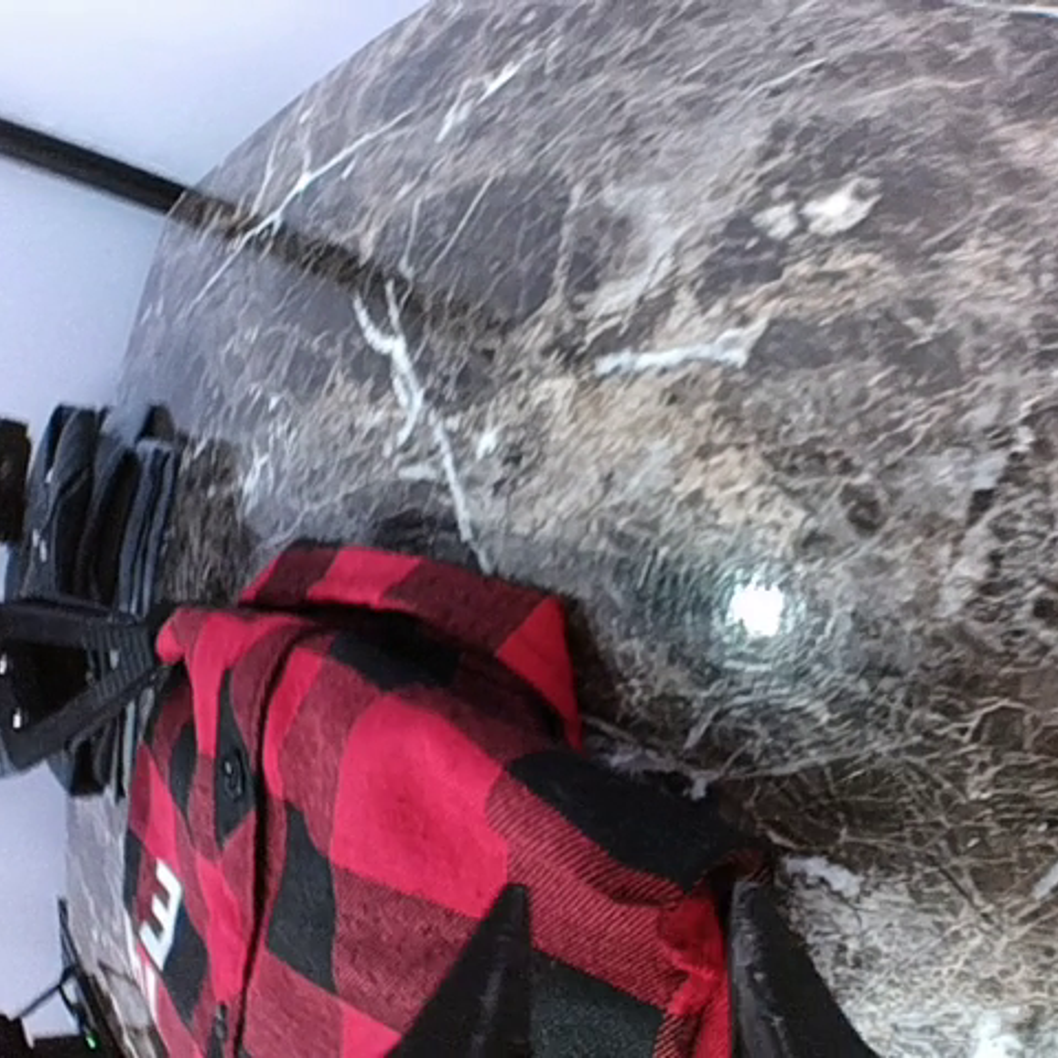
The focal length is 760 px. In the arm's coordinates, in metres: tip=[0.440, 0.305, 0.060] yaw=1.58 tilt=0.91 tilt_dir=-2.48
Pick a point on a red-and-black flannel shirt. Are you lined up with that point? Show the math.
Red-and-black flannel shirt: pixel (362, 761)
Going straight down, the gripper lands at: (639, 910)
Offset right in the image ≈ -0.067 m
Offset up in the image ≈ 0.017 m
Image right, in the arm's axes = (cos(yaw), sin(yaw)) = (cos(1.58), sin(1.58)) = (-0.009, 1.000)
Image up, in the arm's axes = (-sin(yaw), cos(yaw)) = (-1.000, -0.009)
Move = offset right · image right + offset up · image up = -0.067 · (-0.009, 1.000) + 0.017 · (-1.000, -0.009) = (-0.016, -0.067) m
New position = tip + move = (0.440, 0.305) + (-0.016, -0.067) = (0.424, 0.238) m
Length of the move = √((-0.016)² + (-0.067)²) = 0.069 m
Lined up (within 0.02 m)? 0.069 ≥ 0.02, so no
